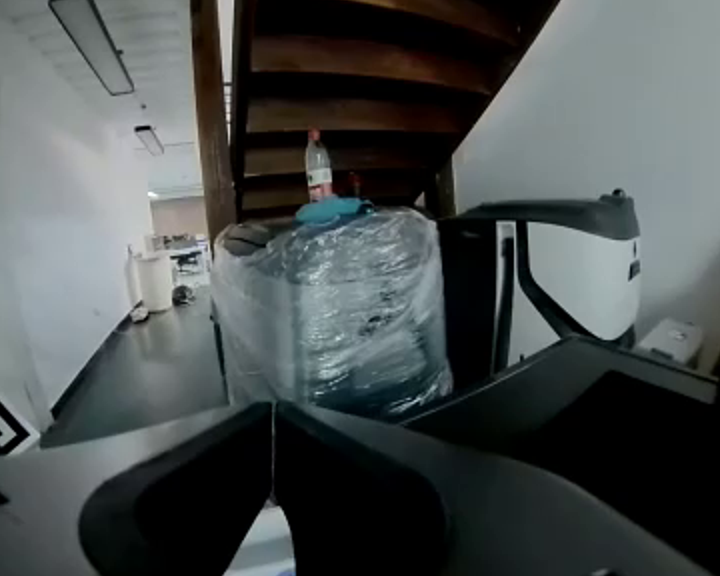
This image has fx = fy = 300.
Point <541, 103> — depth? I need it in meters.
about 1.19m
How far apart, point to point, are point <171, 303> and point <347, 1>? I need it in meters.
about 4.09m
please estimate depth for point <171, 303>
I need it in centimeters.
about 365cm
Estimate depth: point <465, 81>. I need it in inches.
about 49in
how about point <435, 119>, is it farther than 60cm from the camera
yes
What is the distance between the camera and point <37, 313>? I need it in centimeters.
about 119cm
